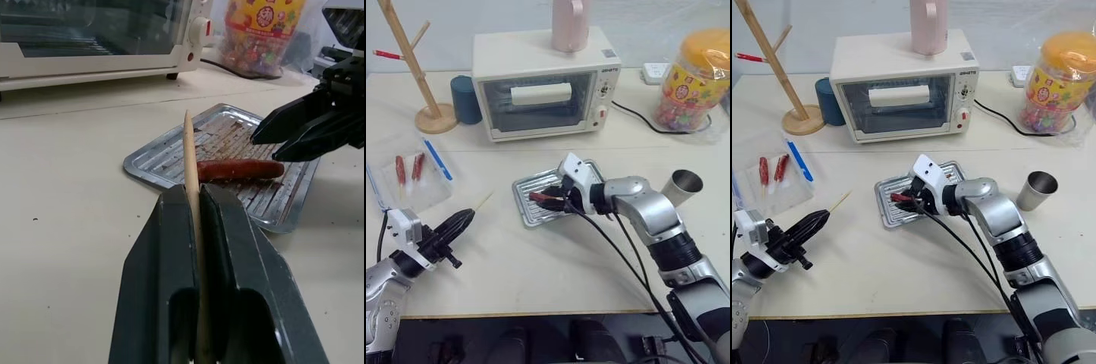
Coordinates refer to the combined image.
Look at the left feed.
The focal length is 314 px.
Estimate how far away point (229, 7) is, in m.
0.634
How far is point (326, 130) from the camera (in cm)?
22.0
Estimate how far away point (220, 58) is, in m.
0.682
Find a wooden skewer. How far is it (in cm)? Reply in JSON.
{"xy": [188, 154], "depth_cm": 12.2}
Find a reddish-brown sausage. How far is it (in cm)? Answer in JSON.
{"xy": [238, 169], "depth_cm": 25.6}
